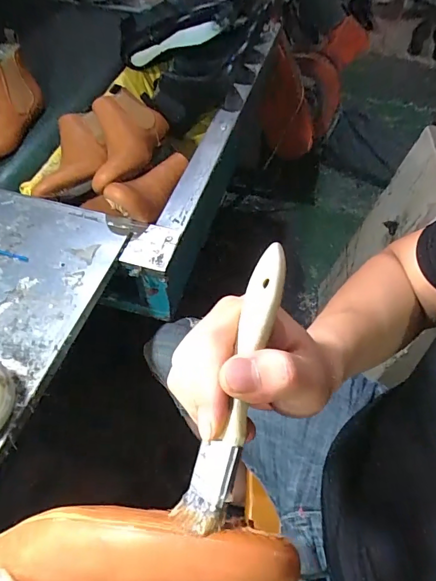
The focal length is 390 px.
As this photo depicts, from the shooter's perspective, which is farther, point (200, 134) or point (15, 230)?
point (200, 134)

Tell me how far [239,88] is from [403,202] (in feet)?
1.538

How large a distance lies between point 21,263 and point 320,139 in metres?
1.659

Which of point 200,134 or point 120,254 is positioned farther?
point 200,134

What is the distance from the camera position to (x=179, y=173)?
2.310 ft

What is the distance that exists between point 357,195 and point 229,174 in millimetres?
664

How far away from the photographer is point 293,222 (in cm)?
176.6

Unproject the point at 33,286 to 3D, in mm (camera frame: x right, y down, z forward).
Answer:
(-239, -6, 506)

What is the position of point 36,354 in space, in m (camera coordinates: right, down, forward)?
(-0.208, 0.073, 0.448)

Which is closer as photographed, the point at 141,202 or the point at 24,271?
the point at 24,271

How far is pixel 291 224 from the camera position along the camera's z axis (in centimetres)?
176.7

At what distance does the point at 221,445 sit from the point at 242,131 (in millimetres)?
1420

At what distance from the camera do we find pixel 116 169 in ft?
1.975

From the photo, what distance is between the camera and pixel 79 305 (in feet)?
1.622

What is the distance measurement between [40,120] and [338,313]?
2.356 feet

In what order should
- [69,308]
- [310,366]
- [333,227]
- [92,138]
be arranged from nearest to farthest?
1. [310,366]
2. [69,308]
3. [92,138]
4. [333,227]

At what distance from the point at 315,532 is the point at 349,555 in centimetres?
5.5

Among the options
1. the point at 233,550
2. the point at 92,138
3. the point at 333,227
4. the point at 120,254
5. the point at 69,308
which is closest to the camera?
the point at 233,550

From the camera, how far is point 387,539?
1.139ft

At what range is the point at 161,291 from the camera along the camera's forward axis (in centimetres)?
60.4

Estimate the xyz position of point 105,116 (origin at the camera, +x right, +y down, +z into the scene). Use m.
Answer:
(-0.204, -0.315, 0.706)

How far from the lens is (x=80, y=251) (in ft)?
1.803

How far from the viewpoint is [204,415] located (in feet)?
0.641
